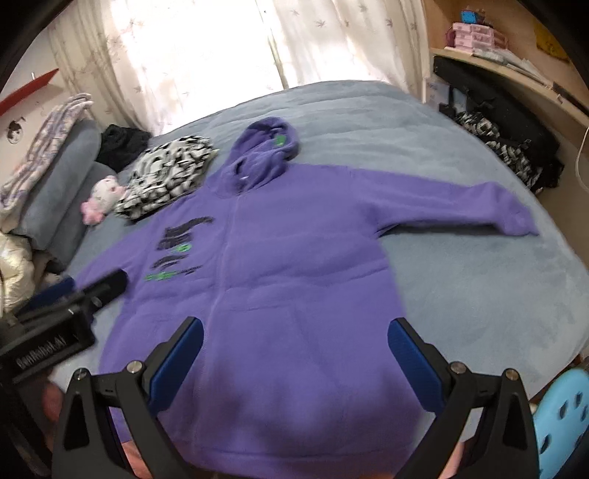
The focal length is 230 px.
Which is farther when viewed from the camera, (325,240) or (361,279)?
(325,240)

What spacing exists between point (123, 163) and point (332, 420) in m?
1.444

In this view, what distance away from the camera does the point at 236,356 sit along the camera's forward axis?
0.779 feet

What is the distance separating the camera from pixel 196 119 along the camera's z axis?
114.7cm

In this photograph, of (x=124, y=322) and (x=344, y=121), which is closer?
(x=124, y=322)

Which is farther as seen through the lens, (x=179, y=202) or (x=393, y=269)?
(x=179, y=202)

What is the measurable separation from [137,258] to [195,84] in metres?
1.173

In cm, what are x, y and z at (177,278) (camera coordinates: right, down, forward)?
(-20.5, 4.3, 35.4)

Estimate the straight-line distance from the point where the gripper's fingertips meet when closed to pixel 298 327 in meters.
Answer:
0.130

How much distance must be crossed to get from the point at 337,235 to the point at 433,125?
548 millimetres

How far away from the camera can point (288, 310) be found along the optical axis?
27.0 centimetres

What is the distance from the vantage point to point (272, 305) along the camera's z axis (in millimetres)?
280

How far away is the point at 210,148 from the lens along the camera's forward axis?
0.603 m

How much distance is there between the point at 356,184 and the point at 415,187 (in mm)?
117

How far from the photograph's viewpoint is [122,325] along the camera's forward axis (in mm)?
310

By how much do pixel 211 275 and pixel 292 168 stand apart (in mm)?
300

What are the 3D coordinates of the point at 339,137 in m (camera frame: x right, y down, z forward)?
(0.120, -0.313, 0.546)

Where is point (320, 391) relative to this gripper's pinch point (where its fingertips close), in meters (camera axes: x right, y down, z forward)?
(0.023, 0.100, 0.063)

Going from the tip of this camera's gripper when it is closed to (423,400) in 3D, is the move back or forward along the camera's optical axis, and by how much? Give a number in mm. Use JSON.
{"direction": "back", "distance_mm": 65}

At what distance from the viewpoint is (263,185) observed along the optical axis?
0.470 m

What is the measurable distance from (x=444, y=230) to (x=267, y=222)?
29.8 centimetres

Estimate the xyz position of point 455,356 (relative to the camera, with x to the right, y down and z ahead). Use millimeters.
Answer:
(179, 115, 186)

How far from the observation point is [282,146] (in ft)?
1.726

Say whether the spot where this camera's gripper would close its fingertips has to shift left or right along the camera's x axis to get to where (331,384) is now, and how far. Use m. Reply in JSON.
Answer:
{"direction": "right", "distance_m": 0.035}

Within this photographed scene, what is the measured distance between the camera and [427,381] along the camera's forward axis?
0.065 meters

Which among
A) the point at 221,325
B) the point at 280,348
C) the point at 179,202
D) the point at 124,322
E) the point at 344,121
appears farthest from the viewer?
the point at 344,121

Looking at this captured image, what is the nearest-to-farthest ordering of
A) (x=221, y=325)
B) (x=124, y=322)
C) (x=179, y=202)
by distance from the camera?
(x=221, y=325) → (x=124, y=322) → (x=179, y=202)
